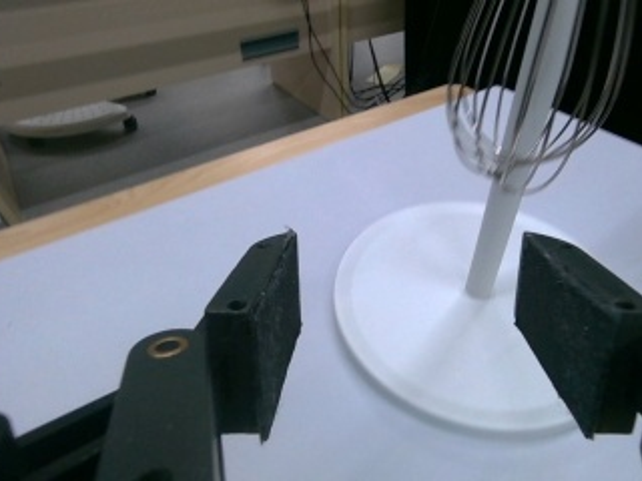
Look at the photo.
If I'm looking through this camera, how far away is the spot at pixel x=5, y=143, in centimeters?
188.0 centimeters.

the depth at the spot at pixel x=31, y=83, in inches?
49.3 inches.

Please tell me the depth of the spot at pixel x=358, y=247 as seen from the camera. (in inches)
13.8 inches.

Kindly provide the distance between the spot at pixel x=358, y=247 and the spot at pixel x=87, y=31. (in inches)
49.5 inches.

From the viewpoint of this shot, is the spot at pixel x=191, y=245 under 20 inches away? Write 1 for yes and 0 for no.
1

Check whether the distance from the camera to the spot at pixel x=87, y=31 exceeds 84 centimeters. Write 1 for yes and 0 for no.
1

